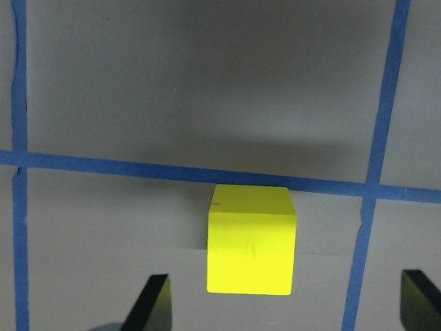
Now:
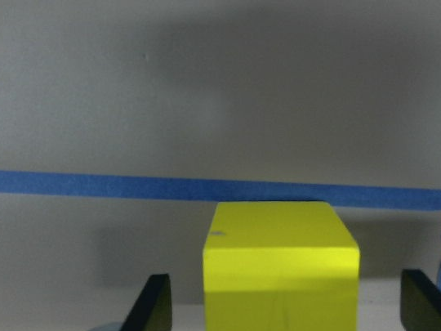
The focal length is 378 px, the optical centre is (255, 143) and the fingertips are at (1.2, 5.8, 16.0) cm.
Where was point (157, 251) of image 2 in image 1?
[176, 215]
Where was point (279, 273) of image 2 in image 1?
[251, 228]
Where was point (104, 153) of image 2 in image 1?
[144, 147]
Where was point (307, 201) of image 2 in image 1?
[274, 186]
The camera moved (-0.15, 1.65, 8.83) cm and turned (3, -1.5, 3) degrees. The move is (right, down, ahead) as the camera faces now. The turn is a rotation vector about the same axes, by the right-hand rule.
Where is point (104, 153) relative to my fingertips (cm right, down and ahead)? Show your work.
Same point in image 1: (144, 147)
Lens distortion: small
Without the rotation = (144, 147) rotated by (-3, 1.5, -3) degrees = (155, 172)
Parallax in x = 155 − 104 = 51 px
Pixels from centre = 155 − 255 = -100 px
Depth = (focal length × move right − pixels from centre × move ahead) / parallax = (378 × (-0.15) − (-100) × 8.83) / 51 = (-56.7 − (-883)) / 51 = 826.3 / 51 = 16.2 cm
Right of the camera = (x − centre x) × depth / focal length = (104 − 255) × 16.2 / 378 = -6.5 cm
Down from the camera = (y − centre y) × depth / focal length = (153 − 143) × 16.2 / 378 = 0.4 cm
From the fingertips = (right, down, depth) − fingertips = (-6.5, 0.4, 16.2) − (1.2, 5.8, 16.0) = (-7.7, -5.4, 0.2) cm
Between the fingers? no
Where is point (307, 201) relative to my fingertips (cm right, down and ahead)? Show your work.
Same point in image 1: (274, 186)
Lens distortion: small
Without the rotation = (274, 186) rotated by (-3, 1.5, -3) degrees = (287, 205)
Parallax in x = 287 − 307 = -20 px
Pixels from centre = 287 − 255 = 32 px
Depth = (focal length × move right − pixels from centre × move ahead) / parallax = (378 × (-0.15) − 32 × 8.83) / (-20) = (-56.7 − 282.56) / (-20) = -339.26 / (-20) = 17.0 cm
Right of the camera = (x − centre x) × depth / focal length = (307 − 255) × 17.0 / 378 = 2.3 cm
Down from the camera = (y − centre y) × depth / focal length = (201 − 143) × 17.0 / 378 = 2.6 cm
From the fingertips = (right, down, depth) − fingertips = (2.3, 2.6, 17.0) − (1.2, 5.8, 16.0) = (1.1, -3.2, 1.0) cm
Between the fingers? no
